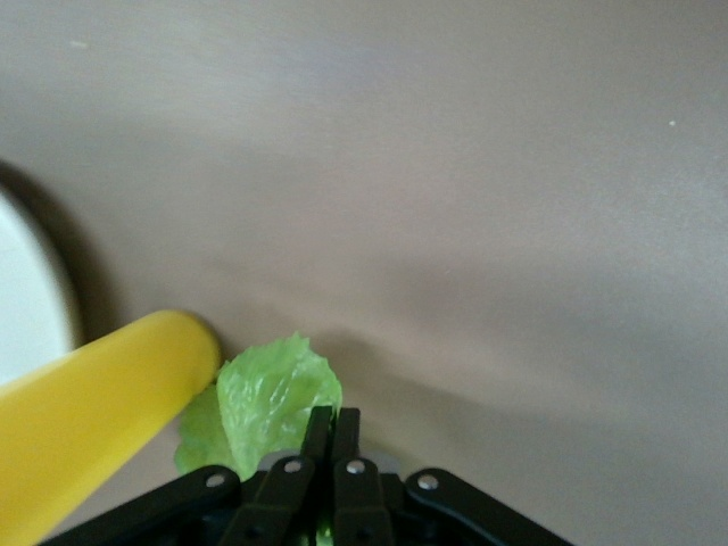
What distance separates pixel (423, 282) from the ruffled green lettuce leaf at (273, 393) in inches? 3.1
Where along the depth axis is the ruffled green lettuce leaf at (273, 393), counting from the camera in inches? 6.7
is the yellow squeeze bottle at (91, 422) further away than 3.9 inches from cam Yes.
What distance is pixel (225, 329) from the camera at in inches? 8.4
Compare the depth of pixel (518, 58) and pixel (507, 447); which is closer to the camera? pixel (518, 58)
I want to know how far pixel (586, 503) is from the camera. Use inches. 8.3
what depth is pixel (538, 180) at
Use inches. 7.3
